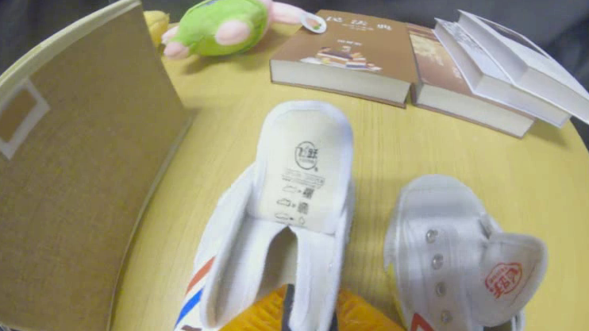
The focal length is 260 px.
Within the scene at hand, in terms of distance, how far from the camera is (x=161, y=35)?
0.388m

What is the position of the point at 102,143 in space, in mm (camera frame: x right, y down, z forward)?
(-137, -22, 148)

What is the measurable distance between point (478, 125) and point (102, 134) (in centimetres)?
39.4

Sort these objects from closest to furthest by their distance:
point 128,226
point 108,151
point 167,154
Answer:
point 108,151, point 128,226, point 167,154

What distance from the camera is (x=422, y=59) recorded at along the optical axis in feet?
0.985

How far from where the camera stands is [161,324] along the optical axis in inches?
5.69

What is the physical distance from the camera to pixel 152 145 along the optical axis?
8.27 inches

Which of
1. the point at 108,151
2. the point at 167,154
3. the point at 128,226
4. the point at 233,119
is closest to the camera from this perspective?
the point at 108,151

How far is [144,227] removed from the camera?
7.66 inches

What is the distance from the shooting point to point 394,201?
0.210 metres

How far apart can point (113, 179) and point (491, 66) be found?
1.403ft

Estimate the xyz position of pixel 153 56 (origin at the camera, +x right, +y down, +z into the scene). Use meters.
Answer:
(-0.120, -0.108, 0.180)

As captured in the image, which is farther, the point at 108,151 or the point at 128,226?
the point at 128,226

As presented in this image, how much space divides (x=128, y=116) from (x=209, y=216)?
115mm

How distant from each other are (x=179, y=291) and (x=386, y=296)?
15.8 cm

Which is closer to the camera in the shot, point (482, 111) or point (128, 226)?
point (128, 226)

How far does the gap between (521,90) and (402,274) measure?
291 mm

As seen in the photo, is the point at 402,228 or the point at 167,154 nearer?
the point at 402,228

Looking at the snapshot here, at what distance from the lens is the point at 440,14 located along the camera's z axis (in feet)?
1.586

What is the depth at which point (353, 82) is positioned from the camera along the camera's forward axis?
28.2cm

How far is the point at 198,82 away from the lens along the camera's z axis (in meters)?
0.324

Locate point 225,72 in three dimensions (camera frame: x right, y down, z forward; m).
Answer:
(-0.097, -0.150, 0.334)

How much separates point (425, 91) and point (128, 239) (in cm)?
35.2
